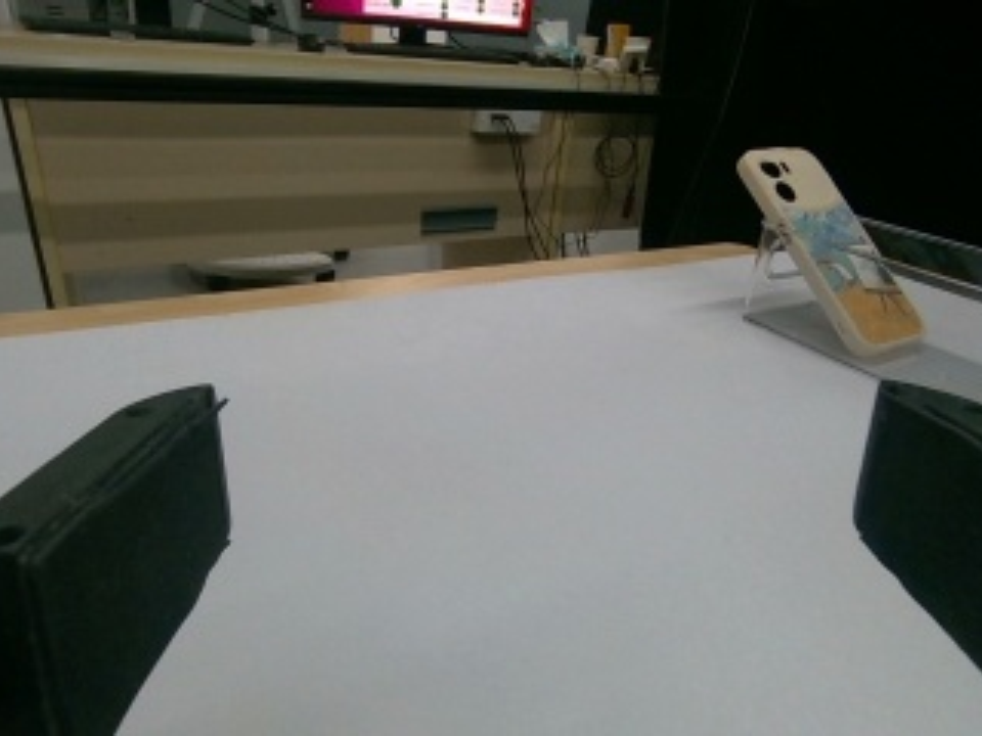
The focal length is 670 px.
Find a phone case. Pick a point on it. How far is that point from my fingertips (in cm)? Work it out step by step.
Where the fingertips would meet: at (527, 412), depth ≈ 11.4 cm
Phone case: at (860, 295), depth ≈ 44.5 cm
Ahead = object depth - fingertip depth = 44.5 - 11.4 = 33.1 cm
Right of the fingertips ≈ 25.2 cm
Down from the fingertips ≈ -5.6 cm
Distance = √(ahead² + right² + down²) = √(33.1² + 25.2² + (-5.6)²) = 42.0 cm
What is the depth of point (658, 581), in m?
0.241
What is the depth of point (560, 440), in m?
0.324
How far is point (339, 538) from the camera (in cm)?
25.0
